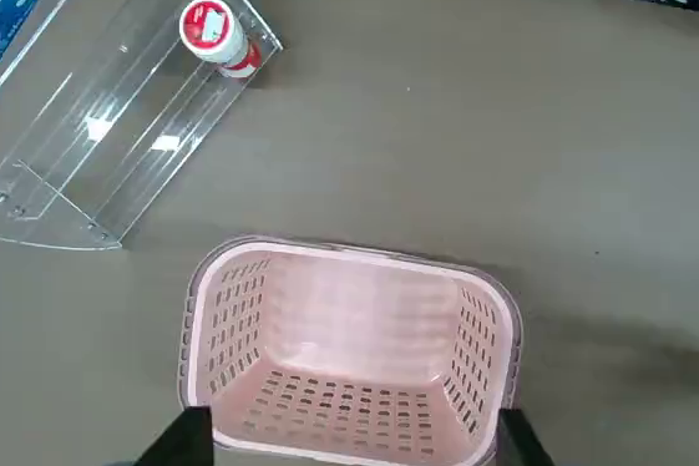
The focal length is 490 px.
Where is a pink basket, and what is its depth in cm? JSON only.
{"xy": [338, 354], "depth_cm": 60.4}
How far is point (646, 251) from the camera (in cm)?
59.3
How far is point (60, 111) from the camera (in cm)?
56.9
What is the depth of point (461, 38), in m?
0.565
